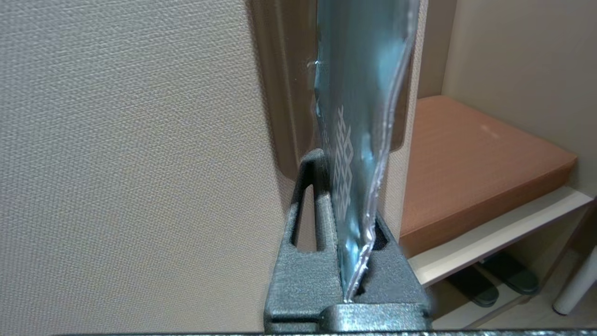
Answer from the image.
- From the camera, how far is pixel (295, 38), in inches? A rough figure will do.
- 5 in
